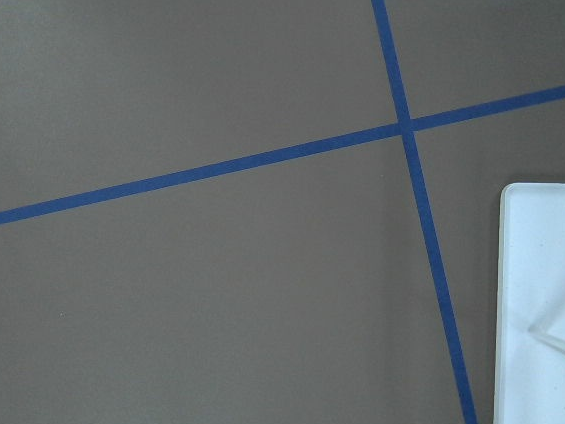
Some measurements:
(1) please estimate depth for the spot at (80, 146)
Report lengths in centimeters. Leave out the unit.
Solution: 38.0
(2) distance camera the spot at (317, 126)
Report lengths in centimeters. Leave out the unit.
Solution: 37.7
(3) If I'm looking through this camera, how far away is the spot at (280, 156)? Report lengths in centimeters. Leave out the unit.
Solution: 37.8
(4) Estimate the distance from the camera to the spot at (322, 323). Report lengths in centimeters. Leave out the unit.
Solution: 37.8
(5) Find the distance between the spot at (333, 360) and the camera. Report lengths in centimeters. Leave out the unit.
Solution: 37.8
